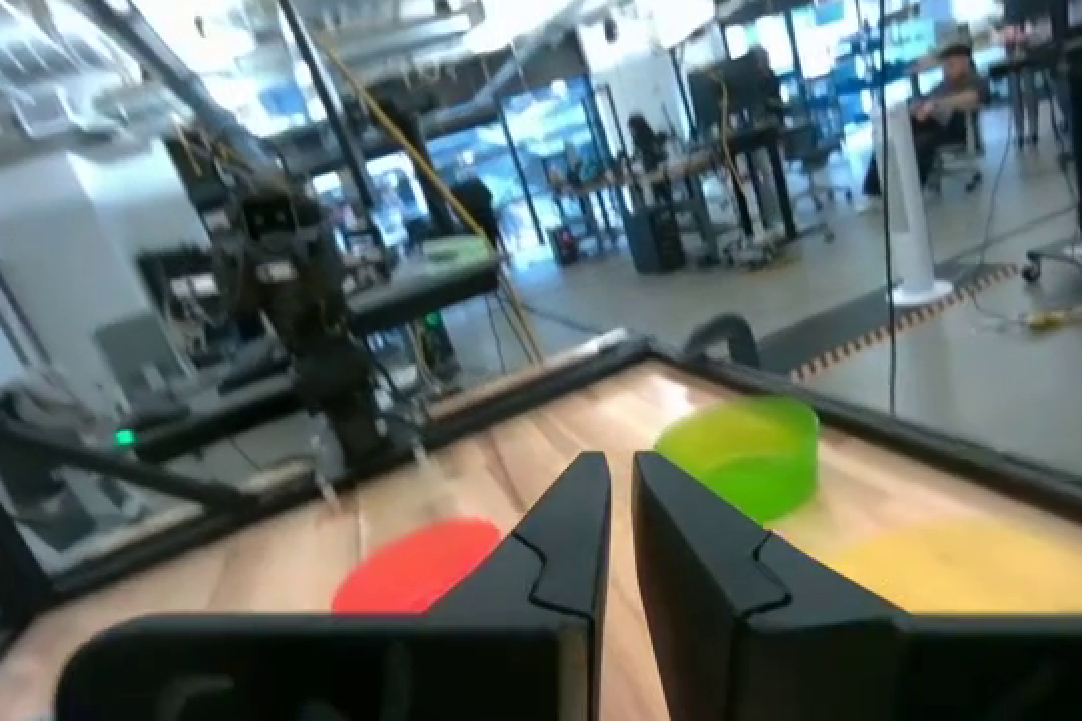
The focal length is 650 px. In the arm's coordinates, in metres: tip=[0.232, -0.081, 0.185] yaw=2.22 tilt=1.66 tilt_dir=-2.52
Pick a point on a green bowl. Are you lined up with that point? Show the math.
Green bowl: at (742, 443)
Going straight down, the gripper lands: below the image
Error right in the image: about 0.078 m
Error up in the image: about 0.384 m
Image right, in the arm's axes = (cos(yaw), sin(yaw)) = (cos(2.22), sin(2.22)) = (-0.605, 0.797)
Image up, in the arm's axes = (-sin(yaw), cos(yaw)) = (-0.797, -0.605)
Move = error right * image right + error up * image up = 0.078 * (-0.605, 0.797) + 0.384 * (-0.797, -0.605) = (-0.353, -0.170) m
Goal = tip + move = (0.232, -0.081) + (-0.353, -0.170) = (-0.121, -0.251) m
Distance to move = sqrt((-0.353)^2 + (-0.170)^2) = 0.392 m
Lined up (within 0.02 m)? 0.392 >= 0.02, so no
